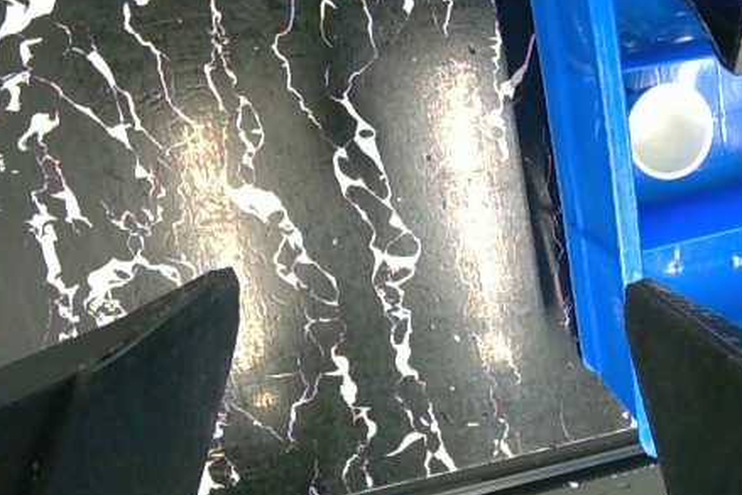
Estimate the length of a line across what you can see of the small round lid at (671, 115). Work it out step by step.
Physical size ≈ 4.6 cm
Edges: (671, 81), (671, 179)
Size in pixels = 179 - 81 = 98 px
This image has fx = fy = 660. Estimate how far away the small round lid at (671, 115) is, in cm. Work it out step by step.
Depth = focal length * physical size / size in pixels = 660 * 4.6 / 98 = 31.0 cm
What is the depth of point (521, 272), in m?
0.36
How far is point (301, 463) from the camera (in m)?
0.36
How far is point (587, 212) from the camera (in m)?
0.30
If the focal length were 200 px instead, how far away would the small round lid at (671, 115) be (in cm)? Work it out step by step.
Depth = focal length * physical size / size in pixels = 200 * 4.6 / 98 = 9.4 cm
